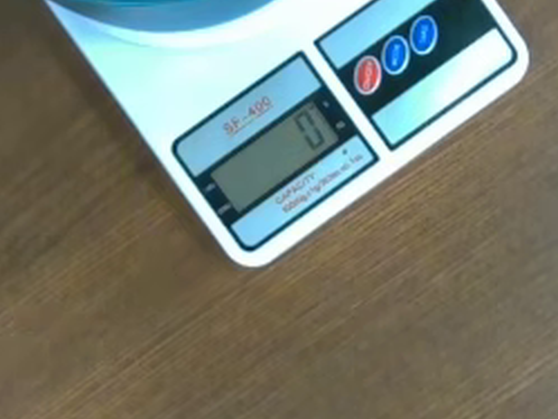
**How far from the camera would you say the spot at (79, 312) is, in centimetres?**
The spot at (79, 312) has a depth from the camera of 31.4 cm.

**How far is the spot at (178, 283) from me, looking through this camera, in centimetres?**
The range from the camera to the spot at (178, 283) is 31.4 cm.

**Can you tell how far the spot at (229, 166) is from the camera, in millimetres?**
The spot at (229, 166) is at a depth of 303 mm.

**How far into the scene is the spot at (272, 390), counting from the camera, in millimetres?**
The spot at (272, 390) has a depth from the camera of 304 mm.

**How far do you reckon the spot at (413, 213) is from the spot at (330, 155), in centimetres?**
Straight-line distance, the spot at (413, 213) to the spot at (330, 155): 4.5 cm.

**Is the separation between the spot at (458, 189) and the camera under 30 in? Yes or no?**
yes

